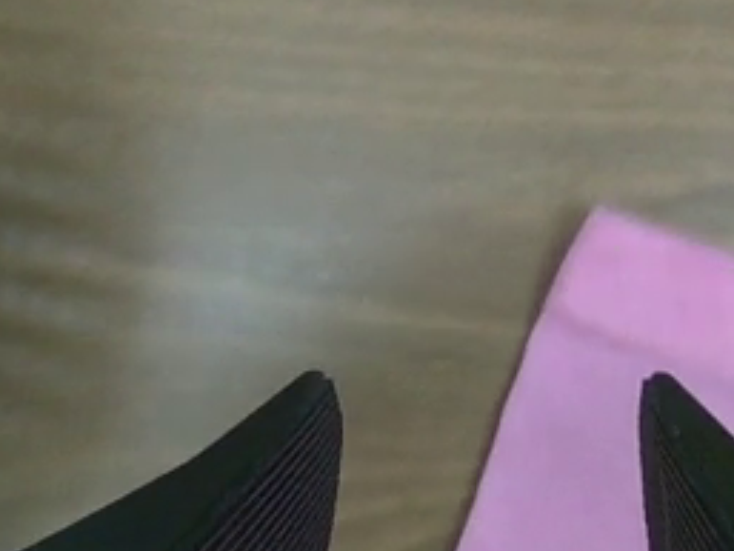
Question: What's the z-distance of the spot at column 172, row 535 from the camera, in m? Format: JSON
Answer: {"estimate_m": 0.094}

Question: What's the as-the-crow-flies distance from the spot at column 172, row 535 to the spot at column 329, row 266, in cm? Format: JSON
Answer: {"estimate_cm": 13.4}

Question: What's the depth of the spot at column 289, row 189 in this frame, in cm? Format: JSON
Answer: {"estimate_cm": 22.7}

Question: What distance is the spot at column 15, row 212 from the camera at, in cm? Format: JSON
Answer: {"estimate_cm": 22.9}

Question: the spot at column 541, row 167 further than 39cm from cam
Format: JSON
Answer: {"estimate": false}

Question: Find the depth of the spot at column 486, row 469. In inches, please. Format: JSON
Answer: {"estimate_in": 8.8}

